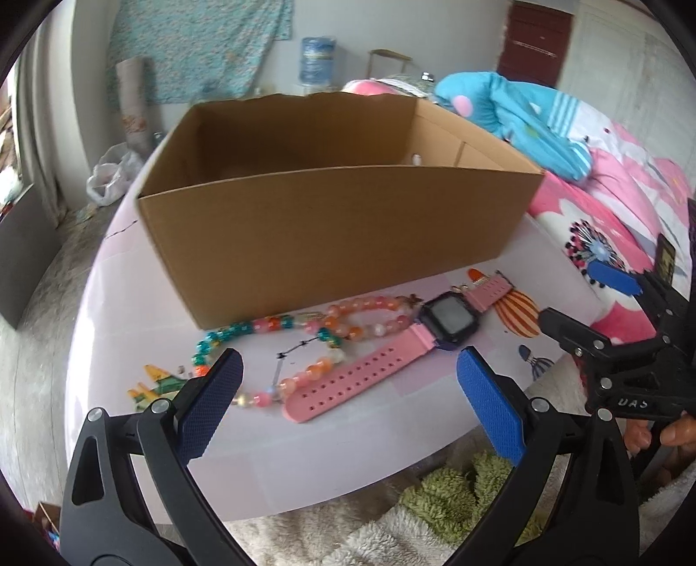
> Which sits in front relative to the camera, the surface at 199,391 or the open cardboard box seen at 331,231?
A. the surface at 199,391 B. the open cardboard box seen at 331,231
A.
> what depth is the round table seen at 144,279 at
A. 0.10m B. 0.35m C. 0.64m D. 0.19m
D.
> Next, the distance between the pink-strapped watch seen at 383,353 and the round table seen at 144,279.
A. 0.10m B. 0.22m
B.
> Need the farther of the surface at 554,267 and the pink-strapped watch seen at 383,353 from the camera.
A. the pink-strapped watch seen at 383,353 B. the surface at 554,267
B.
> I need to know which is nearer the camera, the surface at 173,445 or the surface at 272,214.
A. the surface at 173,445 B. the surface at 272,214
A.
